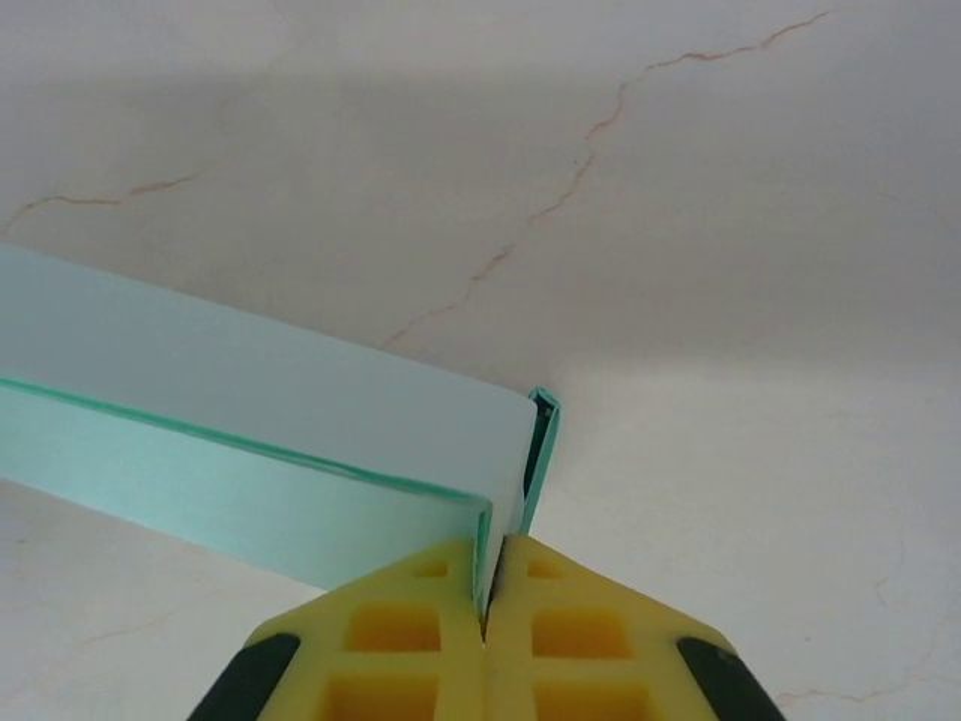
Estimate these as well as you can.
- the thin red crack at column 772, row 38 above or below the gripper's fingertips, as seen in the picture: above
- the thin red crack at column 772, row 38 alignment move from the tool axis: 9.8 cm right, then 8.1 cm up
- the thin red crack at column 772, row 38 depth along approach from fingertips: 16.1 cm
